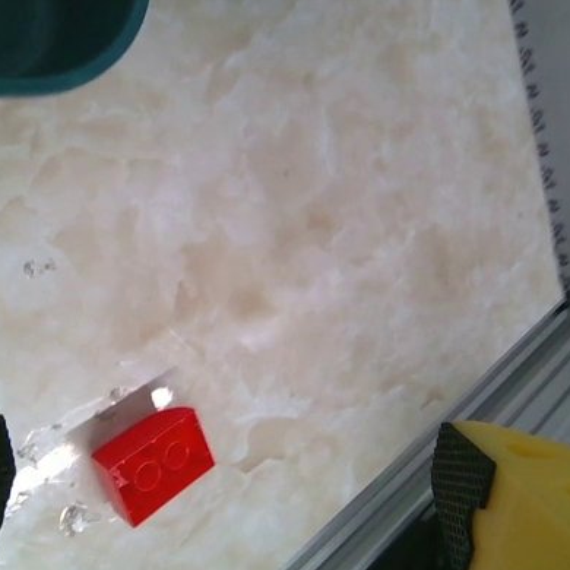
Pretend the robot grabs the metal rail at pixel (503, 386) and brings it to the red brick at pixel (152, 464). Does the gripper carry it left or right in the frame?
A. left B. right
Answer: A
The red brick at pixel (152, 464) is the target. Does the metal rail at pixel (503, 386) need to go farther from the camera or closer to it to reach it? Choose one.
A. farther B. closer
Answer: B
